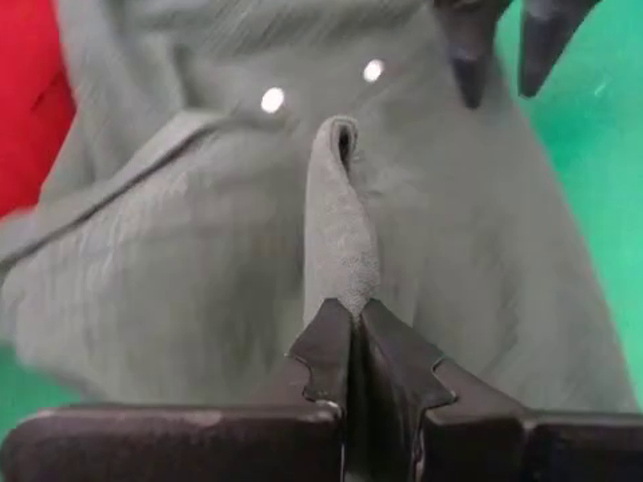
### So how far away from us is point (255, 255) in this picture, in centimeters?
Roughly 21.5 cm from the viewpoint.

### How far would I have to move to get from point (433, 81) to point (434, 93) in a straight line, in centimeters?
roughly 1.0 cm

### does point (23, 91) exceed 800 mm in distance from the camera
no

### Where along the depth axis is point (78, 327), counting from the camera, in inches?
Approximately 8.0 in.

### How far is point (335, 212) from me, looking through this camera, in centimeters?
It's 13.0 cm away.

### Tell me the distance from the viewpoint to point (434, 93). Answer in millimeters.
Looks like 301 mm.

